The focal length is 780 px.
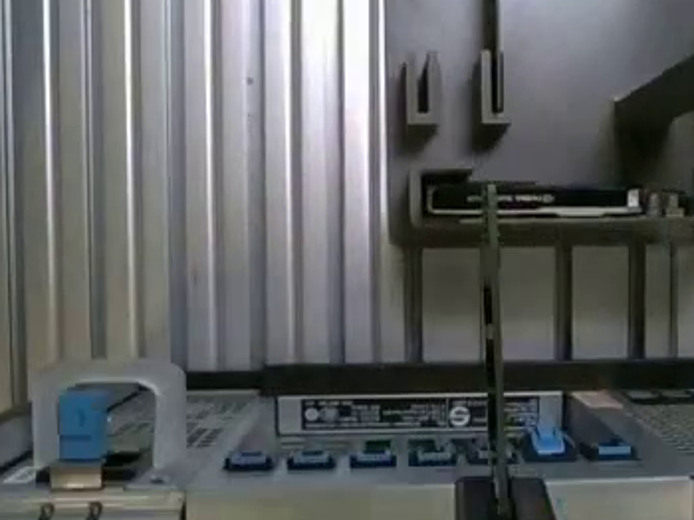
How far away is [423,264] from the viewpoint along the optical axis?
0.407 metres

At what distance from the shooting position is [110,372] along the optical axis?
0.273m

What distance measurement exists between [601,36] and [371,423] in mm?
230

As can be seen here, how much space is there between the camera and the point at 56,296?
413 millimetres

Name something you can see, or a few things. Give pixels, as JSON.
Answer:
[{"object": "ram", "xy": [490, 338]}]

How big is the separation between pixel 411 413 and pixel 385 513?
0.156 metres

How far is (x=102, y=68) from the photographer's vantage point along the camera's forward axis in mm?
412

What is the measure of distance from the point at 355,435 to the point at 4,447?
167mm

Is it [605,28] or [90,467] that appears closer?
[90,467]

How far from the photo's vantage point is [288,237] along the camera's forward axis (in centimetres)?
41.0

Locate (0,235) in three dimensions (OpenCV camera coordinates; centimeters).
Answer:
(-17.2, -1.2, 41.3)

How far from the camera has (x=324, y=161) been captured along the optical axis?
40.9 centimetres

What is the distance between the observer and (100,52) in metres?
0.412

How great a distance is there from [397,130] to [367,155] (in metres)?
0.021

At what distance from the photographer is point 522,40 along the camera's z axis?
15.52 inches

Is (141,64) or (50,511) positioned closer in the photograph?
(50,511)

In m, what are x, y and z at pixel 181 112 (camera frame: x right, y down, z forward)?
(-0.083, -0.075, 0.412)
